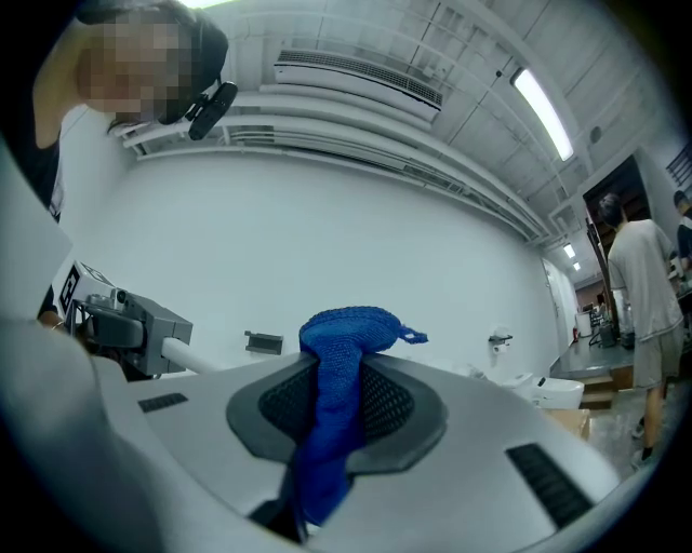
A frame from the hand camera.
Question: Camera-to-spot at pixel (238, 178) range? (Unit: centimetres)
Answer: 108.9

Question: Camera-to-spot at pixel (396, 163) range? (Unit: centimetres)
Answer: 134.9

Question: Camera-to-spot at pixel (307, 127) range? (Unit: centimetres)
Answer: 100.8

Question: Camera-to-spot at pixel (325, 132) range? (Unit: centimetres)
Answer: 104.5

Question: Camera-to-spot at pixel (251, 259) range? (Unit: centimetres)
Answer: 88.2

